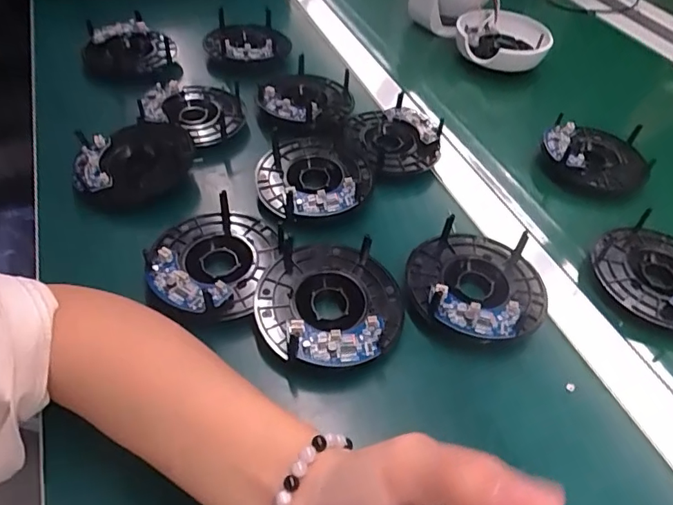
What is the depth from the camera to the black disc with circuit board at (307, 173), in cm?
43.2
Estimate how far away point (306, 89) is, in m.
0.500
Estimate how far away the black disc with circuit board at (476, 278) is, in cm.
37.0
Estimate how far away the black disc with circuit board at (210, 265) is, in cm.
36.4
